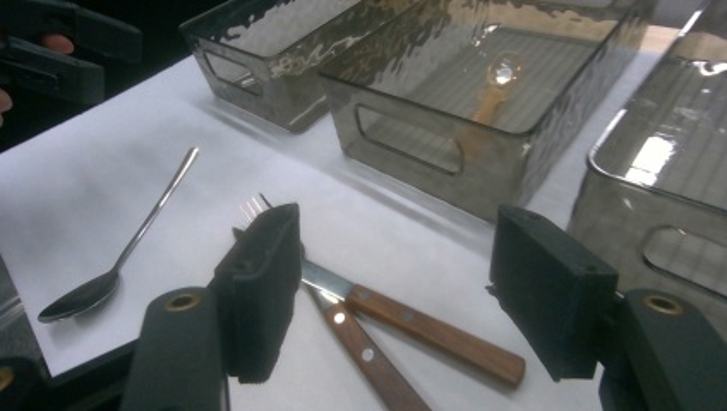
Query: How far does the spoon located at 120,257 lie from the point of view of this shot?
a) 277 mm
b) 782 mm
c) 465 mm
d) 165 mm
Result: a) 277 mm
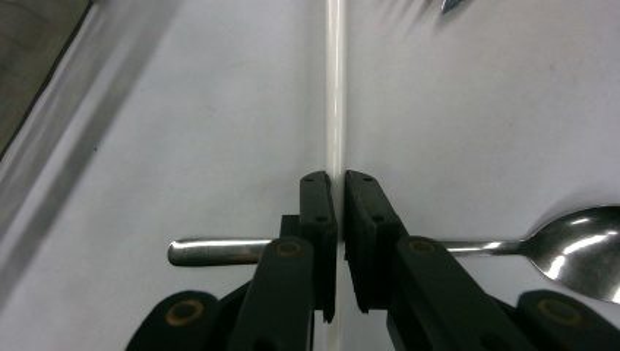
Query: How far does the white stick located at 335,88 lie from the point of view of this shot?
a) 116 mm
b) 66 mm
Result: a) 116 mm
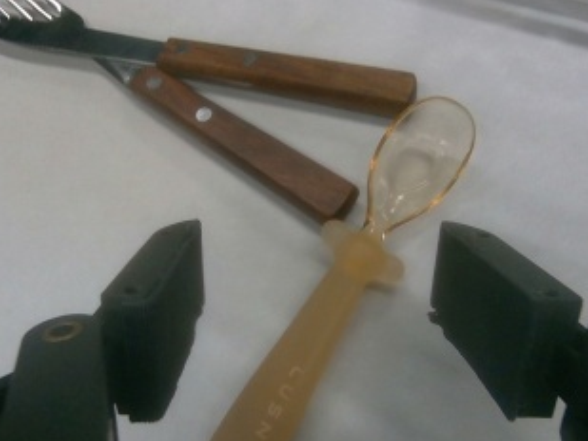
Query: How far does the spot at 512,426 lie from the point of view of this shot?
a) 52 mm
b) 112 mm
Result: b) 112 mm
